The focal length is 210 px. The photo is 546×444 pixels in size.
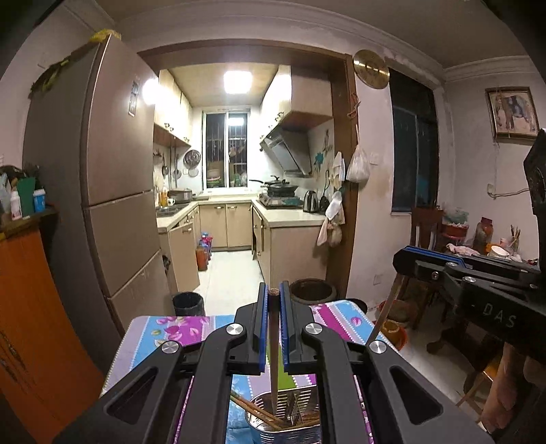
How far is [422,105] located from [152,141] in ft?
7.66

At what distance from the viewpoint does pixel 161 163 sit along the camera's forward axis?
255.8 cm

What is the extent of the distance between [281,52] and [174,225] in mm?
1632

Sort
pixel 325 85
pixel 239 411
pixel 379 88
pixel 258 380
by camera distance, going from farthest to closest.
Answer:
pixel 325 85, pixel 379 88, pixel 258 380, pixel 239 411

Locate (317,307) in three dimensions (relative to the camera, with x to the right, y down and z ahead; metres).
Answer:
(0.155, 0.257, 0.678)

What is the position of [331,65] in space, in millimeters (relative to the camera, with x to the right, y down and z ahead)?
(462, -1302, 1212)

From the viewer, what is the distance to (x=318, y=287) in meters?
1.72

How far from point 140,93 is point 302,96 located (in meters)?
1.19

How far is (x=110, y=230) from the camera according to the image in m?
0.63

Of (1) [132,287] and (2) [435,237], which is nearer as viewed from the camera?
(1) [132,287]

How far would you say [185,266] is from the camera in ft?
5.86

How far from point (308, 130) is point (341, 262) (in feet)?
4.68

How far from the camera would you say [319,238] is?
1621 mm

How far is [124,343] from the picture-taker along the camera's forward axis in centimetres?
43.8

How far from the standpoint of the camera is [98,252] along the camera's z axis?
55.0 centimetres

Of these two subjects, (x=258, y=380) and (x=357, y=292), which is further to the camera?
(x=357, y=292)

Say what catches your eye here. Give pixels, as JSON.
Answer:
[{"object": "black bin", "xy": [187, 303]}, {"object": "brown chopstick", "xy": [273, 345]}, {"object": "perforated steel utensil holder", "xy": [307, 428]}]

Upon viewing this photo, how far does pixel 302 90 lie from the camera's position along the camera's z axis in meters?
1.38
